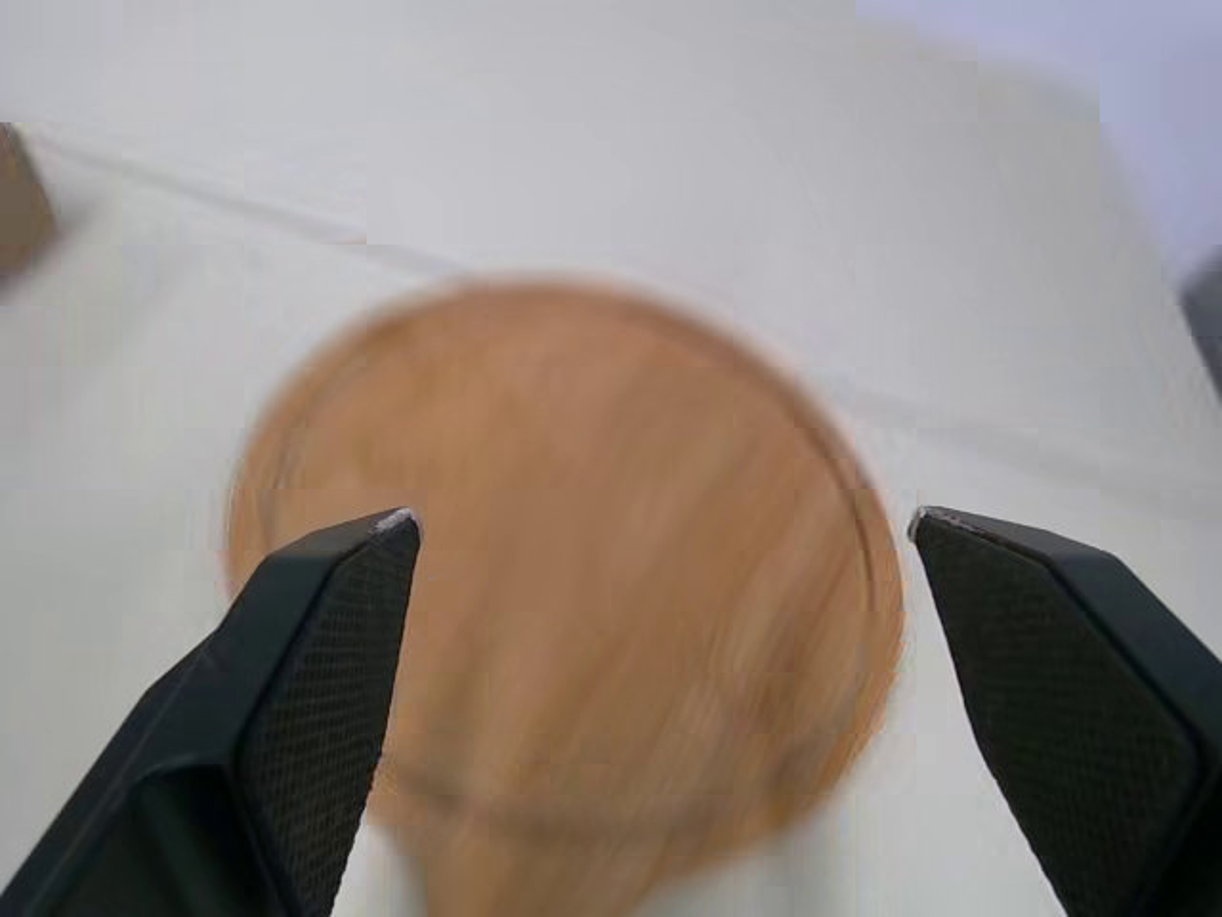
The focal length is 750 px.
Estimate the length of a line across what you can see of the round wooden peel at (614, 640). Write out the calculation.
True size ≈ 18.4 cm
Opposite edges: (414, 305), (739, 848)
Size in the image = √((739 - 414)² + (848 - 305)²) = 633 px
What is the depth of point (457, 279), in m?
0.260
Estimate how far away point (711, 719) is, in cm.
18.7
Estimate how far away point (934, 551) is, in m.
0.100
